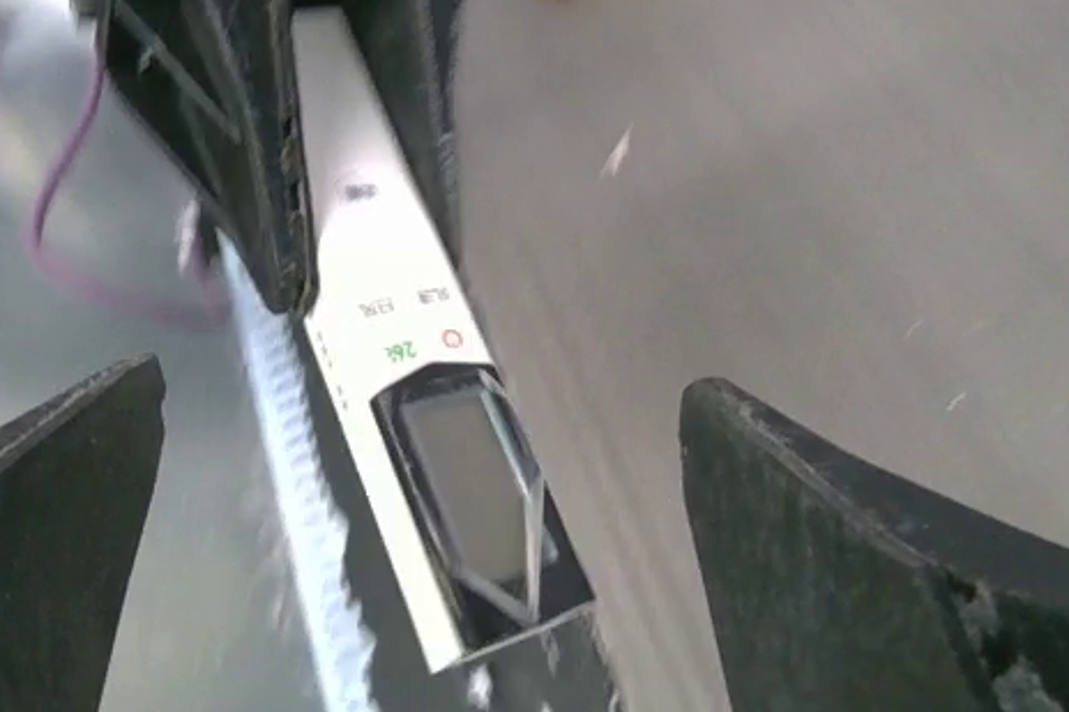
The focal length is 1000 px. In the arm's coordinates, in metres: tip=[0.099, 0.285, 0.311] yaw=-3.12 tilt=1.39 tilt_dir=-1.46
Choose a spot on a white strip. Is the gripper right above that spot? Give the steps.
White strip: at (312, 521)
Spot straight below the gripper: (529, 480)
Error right in the picture ≈ -0.198 m
Error up in the picture ≈ 0.069 m (as if seen from straight overhead; perspective puts the point's pixel below the landing spot)
Picture right, in the arm's axes = (cos(yaw), sin(yaw)) = (cos(-3.12), sin(-3.12)) = (-1.000, -0.022)
Picture up, in the arm's axes = (-sin(yaw), cos(yaw)) = (0.022, -1.000)
Move = error right × picture right + error up × picture up = -0.198 × (-1.000, -0.022) + 0.069 × (0.022, -1.000) = (0.200, -0.065) m
New position = tip + move = (0.099, 0.285) + (0.200, -0.065) = (0.299, 0.220) m
Distance to move = √(0.200² + (-0.065)²) = 0.210 m
Lined up (within 0.02 m)? 0.210 ≥ 0.02, so no
